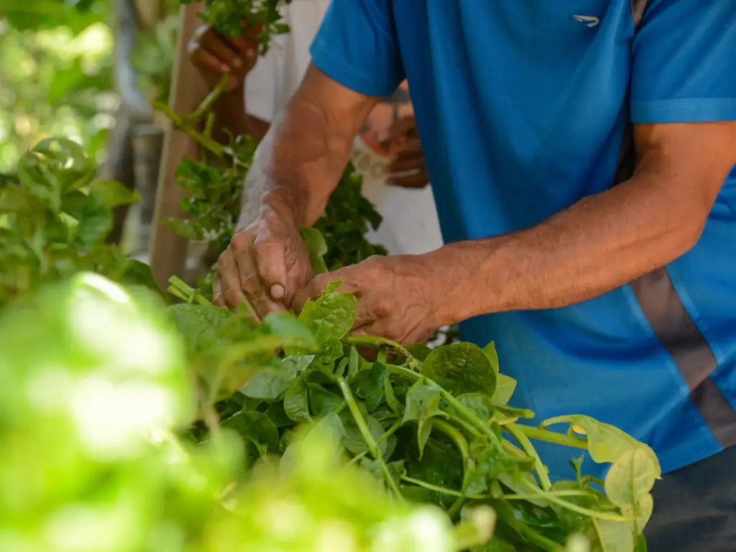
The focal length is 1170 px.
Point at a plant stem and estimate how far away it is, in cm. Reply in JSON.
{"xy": [367, 435], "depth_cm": 100.7}
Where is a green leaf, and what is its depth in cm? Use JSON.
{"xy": [606, 439], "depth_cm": 105.5}
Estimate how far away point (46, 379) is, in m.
0.757
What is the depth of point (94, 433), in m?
0.759
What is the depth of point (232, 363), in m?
0.888
